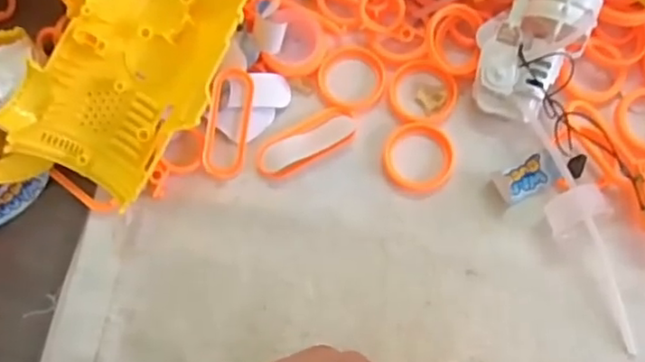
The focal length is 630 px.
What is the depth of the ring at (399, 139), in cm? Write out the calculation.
Opposite edges: (418, 122), (418, 196)
True size: about 3.7 cm
Apparent size = 196 - 122 = 74 px
Distance from the camera = focal length * true size / apparent size = 630 * 3.7 / 74 = 31.5 cm
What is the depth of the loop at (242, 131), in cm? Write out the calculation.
Opposite edges: (237, 68), (220, 180)
True size: about 5.6 cm
Apparent size = sqrt((237 - 220)^2 + (180 - 68)^2) = 113 px
Distance from the camera = focal length * true size / apparent size = 630 * 5.6 / 113 = 31.2 cm
